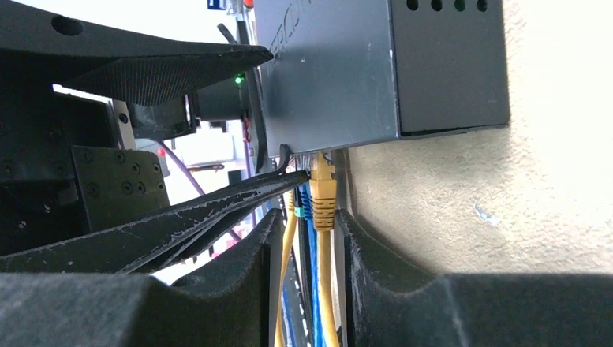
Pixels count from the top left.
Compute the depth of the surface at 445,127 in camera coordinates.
6.2 cm.
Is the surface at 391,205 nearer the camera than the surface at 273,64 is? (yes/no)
Yes.
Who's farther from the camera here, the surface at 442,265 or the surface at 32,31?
The surface at 32,31.
